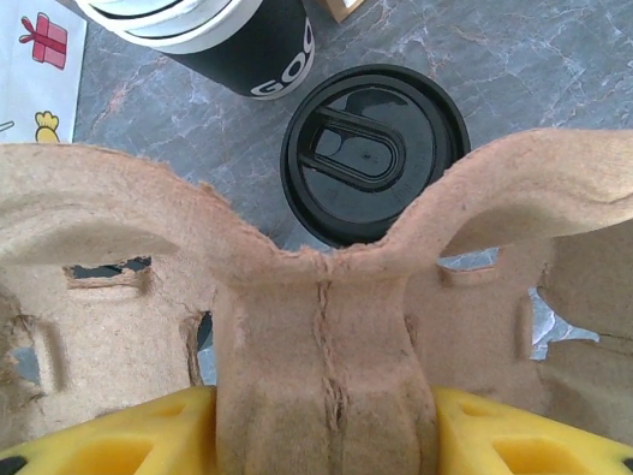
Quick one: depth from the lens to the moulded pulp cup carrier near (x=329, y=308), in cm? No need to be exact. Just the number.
7
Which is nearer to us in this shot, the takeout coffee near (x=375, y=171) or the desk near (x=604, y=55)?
takeout coffee
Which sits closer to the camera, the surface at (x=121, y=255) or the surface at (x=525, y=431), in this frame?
surface at (x=525, y=431)
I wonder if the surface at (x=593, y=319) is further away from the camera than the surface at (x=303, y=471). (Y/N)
Y.
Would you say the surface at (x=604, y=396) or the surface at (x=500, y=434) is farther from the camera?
surface at (x=604, y=396)
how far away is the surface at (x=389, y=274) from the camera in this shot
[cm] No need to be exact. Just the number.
7
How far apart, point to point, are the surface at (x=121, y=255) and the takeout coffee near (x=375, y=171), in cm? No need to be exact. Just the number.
14
